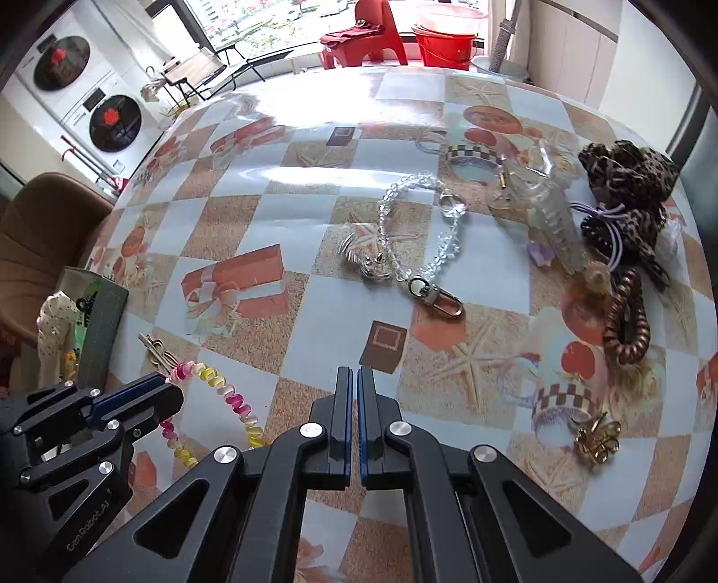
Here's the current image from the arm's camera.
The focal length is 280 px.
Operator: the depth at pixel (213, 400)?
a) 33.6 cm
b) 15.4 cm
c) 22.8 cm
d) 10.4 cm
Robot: b
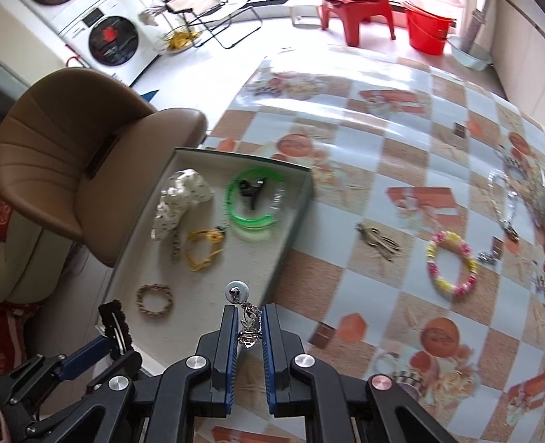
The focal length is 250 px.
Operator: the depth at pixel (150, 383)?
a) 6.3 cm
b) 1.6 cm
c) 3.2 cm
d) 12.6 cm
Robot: a
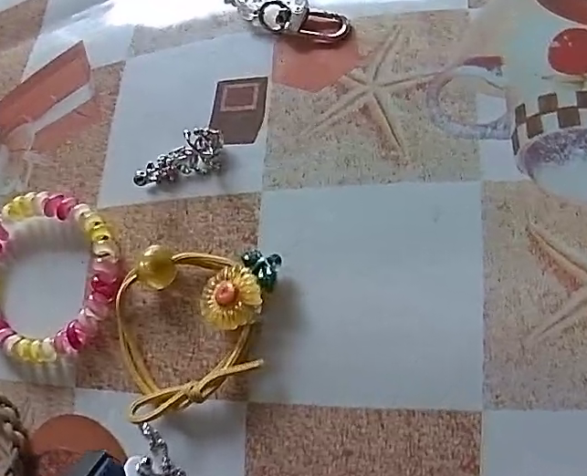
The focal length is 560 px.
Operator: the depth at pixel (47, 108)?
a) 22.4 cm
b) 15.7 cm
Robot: a
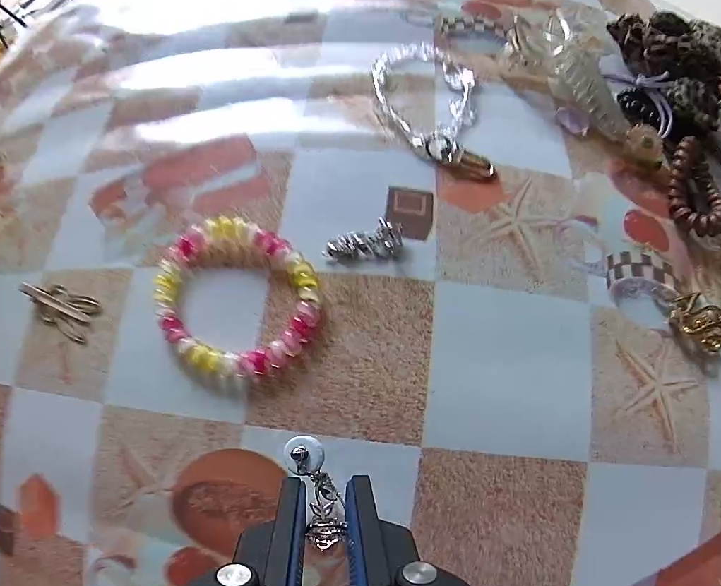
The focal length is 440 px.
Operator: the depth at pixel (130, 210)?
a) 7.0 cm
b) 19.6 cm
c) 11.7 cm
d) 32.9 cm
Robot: b
